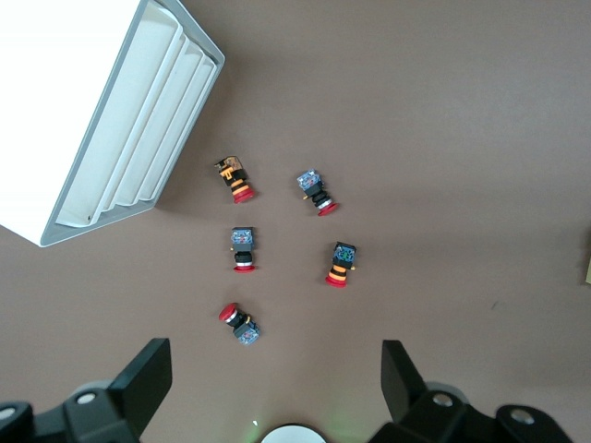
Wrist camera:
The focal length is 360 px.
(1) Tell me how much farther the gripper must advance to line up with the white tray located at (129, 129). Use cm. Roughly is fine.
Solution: 25 cm.
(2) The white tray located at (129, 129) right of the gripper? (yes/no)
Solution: No.
